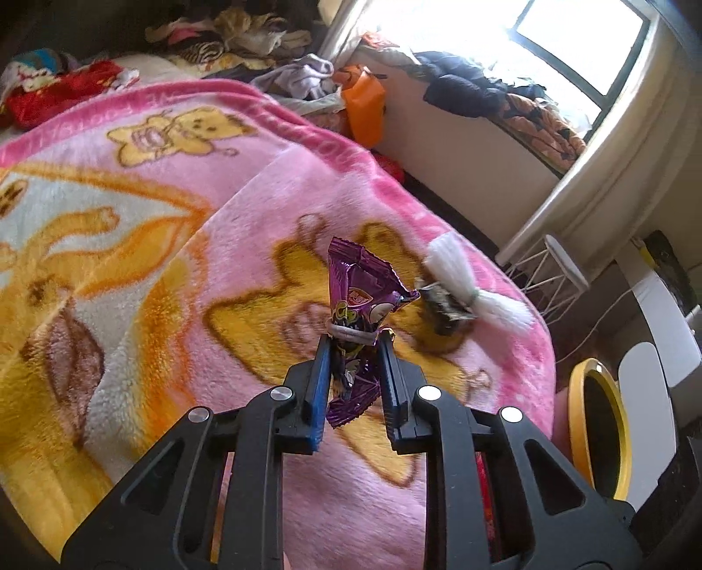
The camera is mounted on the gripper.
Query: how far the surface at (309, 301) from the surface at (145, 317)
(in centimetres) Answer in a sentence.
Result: The vector from the surface at (309, 301) to the surface at (145, 317) has a length of 11.2 centimeters.
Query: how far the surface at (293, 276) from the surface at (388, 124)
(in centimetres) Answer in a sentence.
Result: The vector from the surface at (293, 276) to the surface at (388, 124) has a length of 153.4 centimeters.
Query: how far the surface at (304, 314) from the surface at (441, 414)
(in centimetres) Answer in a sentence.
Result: The vector from the surface at (304, 314) to the surface at (441, 414) has a length of 12.7 centimeters.
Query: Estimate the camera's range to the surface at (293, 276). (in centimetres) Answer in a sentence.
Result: The depth of the surface at (293, 276) is 19.8 centimeters.
